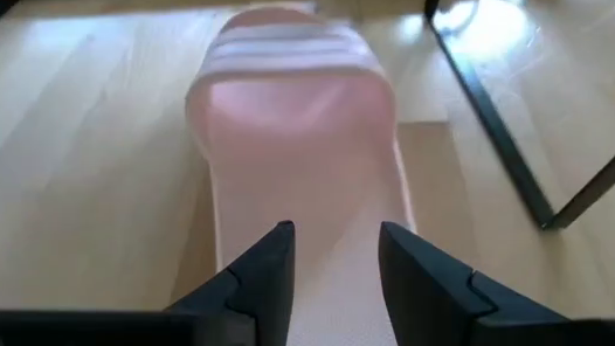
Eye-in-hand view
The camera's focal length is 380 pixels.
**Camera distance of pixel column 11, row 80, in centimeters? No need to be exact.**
roughly 30 cm

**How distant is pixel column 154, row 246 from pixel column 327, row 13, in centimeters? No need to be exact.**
roughly 23 cm

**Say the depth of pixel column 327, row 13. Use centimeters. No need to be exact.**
roughly 32 cm

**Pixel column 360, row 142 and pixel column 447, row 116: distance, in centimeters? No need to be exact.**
roughly 6 cm

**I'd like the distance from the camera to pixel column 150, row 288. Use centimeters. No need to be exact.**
roughly 18 cm

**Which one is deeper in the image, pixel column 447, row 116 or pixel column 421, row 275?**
pixel column 447, row 116

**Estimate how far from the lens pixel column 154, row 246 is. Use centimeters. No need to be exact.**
roughly 19 cm

